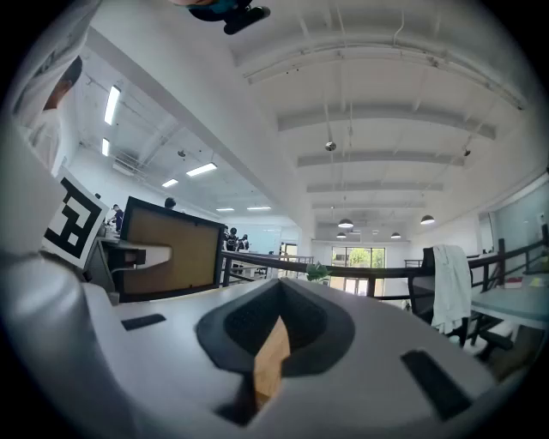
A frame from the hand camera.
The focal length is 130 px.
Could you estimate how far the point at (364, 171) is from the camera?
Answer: I'd estimate 3.43 meters.
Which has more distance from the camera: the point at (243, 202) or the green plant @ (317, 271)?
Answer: The point at (243, 202) is the more distant one.
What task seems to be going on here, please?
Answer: Unclear; no task is plainly underway.
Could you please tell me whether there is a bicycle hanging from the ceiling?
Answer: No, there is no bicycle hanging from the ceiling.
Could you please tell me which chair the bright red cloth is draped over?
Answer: The cloth is pale, not red; it's on the dark chair at right.
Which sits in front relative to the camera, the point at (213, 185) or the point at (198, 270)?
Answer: That's the point at (198, 270).
